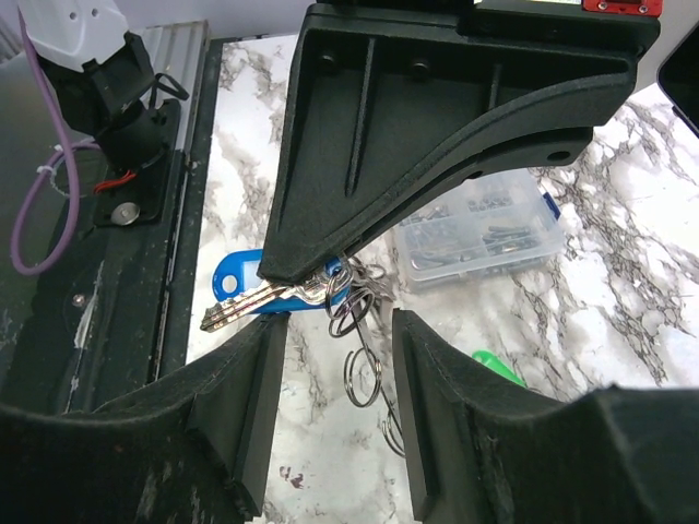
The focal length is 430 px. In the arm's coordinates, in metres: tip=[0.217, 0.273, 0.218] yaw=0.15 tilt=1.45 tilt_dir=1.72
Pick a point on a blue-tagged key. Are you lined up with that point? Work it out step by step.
Blue-tagged key: at (241, 264)
Where the gripper would land, going straight down: (336, 321)
Gap right in the image: about -0.030 m
Gap up in the image: about 0.013 m
Image right, in the arm's axes = (cos(yaw), sin(yaw)) = (cos(0.15), sin(0.15)) = (0.989, 0.149)
Image up, in the arm's axes = (-sin(yaw), cos(yaw)) = (-0.149, 0.989)
Move = gap right * image right + gap up * image up = -0.030 * (0.989, 0.149) + 0.013 * (-0.149, 0.989) = (-0.032, 0.008) m
Target = tip + move = (0.217, 0.273) + (-0.032, 0.008) = (0.185, 0.281) m
Distance to move = sqrt((-0.032)^2 + 0.008^2) = 0.033 m
Lined up (within 0.02 m)? 0.033 >= 0.02, so no
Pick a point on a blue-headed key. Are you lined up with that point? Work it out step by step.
Blue-headed key: at (256, 295)
Where the gripper would land, going straight down: (336, 321)
Gap right in the image: about -0.025 m
Gap up in the image: about 0.003 m
Image right, in the arm's axes = (cos(yaw), sin(yaw)) = (cos(0.15), sin(0.15)) = (0.989, 0.149)
Image up, in the arm's axes = (-sin(yaw), cos(yaw)) = (-0.149, 0.989)
Move = gap right * image right + gap up * image up = -0.025 * (0.989, 0.149) + 0.003 * (-0.149, 0.989) = (-0.025, -0.001) m
Target = tip + move = (0.217, 0.273) + (-0.025, -0.001) = (0.192, 0.272) m
Distance to move = sqrt((-0.025)^2 + (-0.001)^2) = 0.025 m
Lined up (within 0.02 m)? 0.025 >= 0.02, so no
